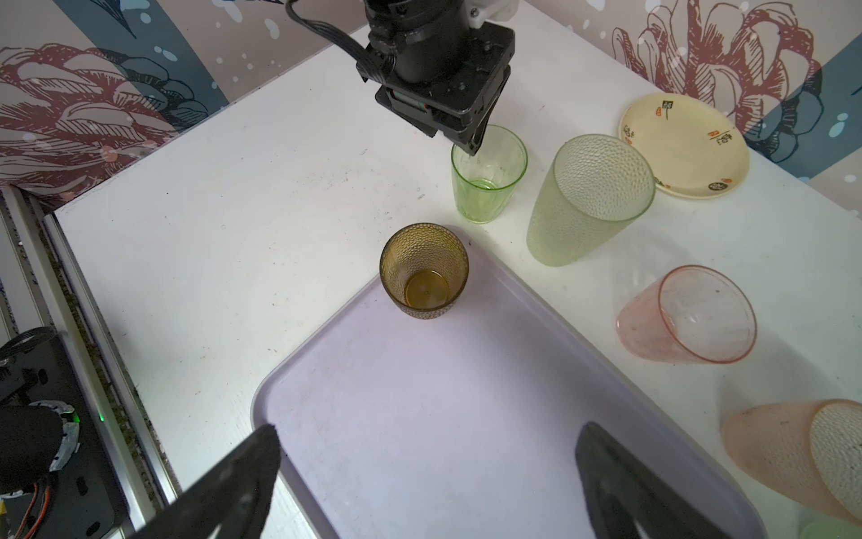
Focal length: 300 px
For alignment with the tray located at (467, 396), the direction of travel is right.
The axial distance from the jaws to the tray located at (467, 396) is 0.142 m.
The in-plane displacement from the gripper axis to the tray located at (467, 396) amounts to 0.035 m to the right and 0.142 m down.
